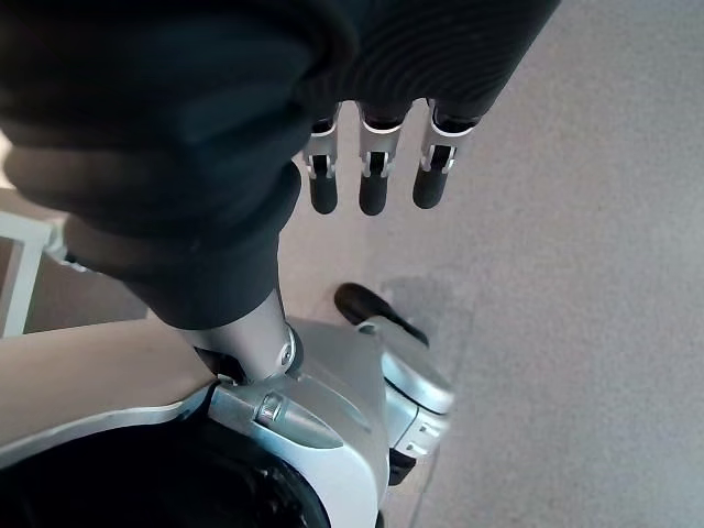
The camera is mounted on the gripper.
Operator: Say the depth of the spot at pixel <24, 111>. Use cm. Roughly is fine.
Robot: roughly 5 centimeters
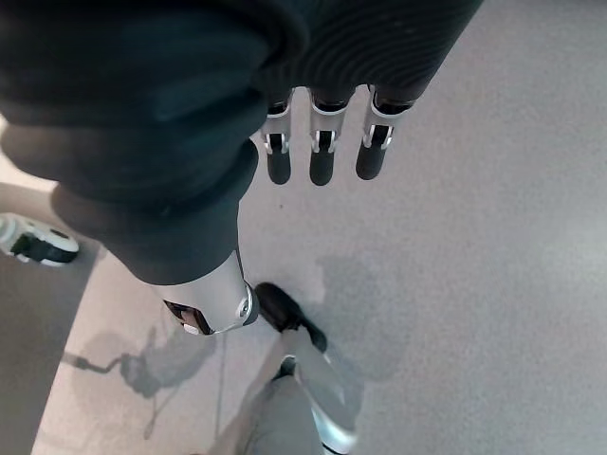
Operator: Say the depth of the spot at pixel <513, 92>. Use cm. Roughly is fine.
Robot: roughly 69 centimeters
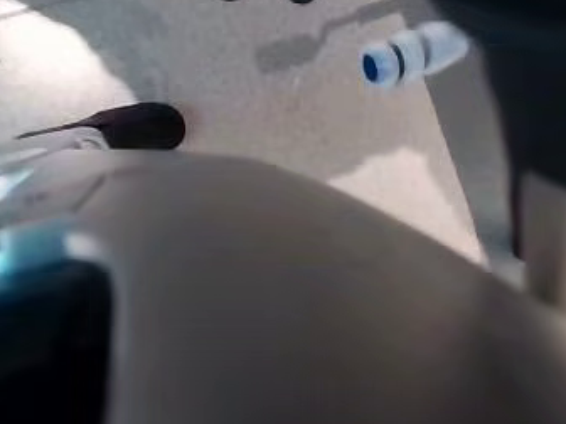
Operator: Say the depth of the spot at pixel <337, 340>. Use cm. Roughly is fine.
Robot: roughly 9 centimeters
